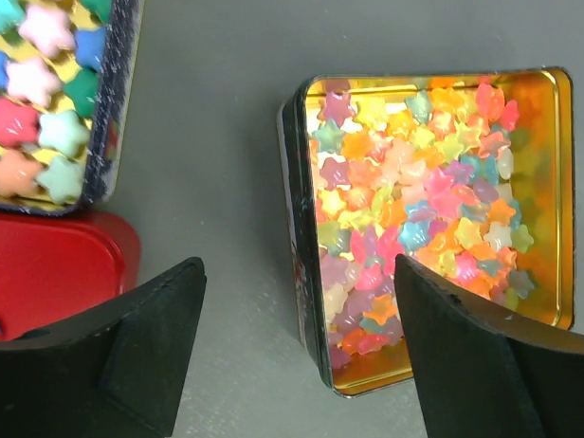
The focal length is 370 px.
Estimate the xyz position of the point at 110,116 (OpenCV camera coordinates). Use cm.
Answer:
(-8.2, -4.7, 16.7)

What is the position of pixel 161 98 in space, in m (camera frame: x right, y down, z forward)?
(-0.074, -0.069, 0.210)

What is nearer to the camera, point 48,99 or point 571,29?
point 48,99

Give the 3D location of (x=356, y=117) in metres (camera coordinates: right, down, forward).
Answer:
(0.041, -0.064, 0.230)

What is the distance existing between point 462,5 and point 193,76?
19.0 cm

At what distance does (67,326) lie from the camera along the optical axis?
81mm

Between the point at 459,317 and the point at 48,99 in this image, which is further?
the point at 48,99

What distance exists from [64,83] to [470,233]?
0.259 meters

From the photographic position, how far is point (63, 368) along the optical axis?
0.203 ft

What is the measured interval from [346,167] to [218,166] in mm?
78

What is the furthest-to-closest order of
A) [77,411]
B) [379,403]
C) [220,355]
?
[379,403], [220,355], [77,411]

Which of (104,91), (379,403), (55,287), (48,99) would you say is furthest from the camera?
(379,403)

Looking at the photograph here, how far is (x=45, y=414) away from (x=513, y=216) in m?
0.284

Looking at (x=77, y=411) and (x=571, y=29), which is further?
(x=571, y=29)

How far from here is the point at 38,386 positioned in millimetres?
56

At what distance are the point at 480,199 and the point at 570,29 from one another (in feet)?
0.511

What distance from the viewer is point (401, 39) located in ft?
0.796

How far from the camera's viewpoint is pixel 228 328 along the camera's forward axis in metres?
0.234

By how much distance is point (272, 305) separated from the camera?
0.240 meters

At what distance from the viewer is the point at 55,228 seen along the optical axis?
150mm

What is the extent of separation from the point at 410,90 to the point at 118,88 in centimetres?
17.3

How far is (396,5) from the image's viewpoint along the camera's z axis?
23.9cm

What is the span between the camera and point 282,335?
0.800ft
